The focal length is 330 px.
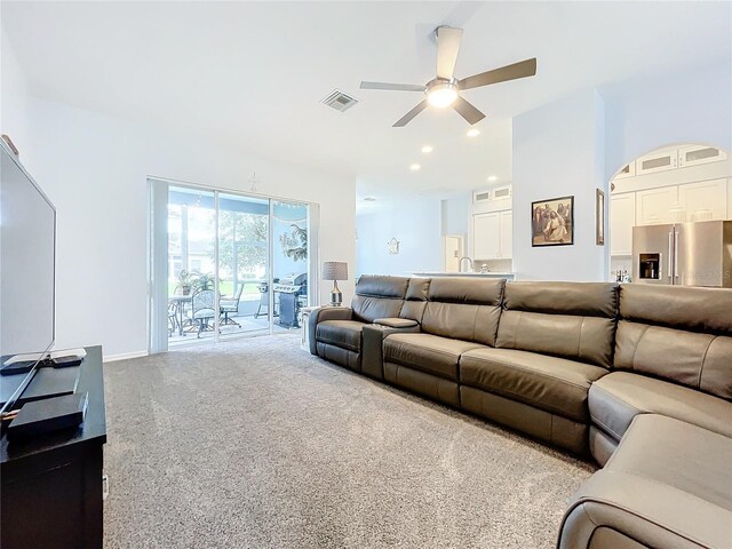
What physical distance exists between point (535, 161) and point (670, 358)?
8.99 feet

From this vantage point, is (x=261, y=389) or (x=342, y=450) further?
(x=261, y=389)

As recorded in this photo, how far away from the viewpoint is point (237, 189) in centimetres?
514

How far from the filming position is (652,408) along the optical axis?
5.02 ft

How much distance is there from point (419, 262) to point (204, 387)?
687 cm

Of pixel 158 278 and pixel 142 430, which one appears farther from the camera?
pixel 158 278

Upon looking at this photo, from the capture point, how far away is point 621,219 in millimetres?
5230

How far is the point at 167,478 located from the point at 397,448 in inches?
49.4

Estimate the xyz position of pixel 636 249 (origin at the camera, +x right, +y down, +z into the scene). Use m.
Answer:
(3.65, -0.33, 4.47)

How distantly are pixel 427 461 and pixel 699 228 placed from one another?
174 inches

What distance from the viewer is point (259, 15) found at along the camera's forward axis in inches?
95.7

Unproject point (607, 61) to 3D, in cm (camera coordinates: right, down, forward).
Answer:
(220, -194, 302)

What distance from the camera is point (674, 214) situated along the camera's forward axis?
15.3 ft

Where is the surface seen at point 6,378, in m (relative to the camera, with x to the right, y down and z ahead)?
(-1.30, 0.37, 1.20)

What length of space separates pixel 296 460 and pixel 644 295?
2417 mm

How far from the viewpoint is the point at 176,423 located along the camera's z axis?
2336mm

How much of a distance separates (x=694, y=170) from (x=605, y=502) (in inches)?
225

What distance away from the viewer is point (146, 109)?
3.80m

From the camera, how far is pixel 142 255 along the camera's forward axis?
13.8 ft

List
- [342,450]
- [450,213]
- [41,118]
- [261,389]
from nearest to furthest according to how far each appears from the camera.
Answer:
[342,450] < [261,389] < [41,118] < [450,213]

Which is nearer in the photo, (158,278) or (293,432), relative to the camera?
(293,432)

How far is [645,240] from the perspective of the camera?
4.36 metres

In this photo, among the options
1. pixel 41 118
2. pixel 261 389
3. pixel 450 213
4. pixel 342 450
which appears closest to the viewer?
pixel 342 450
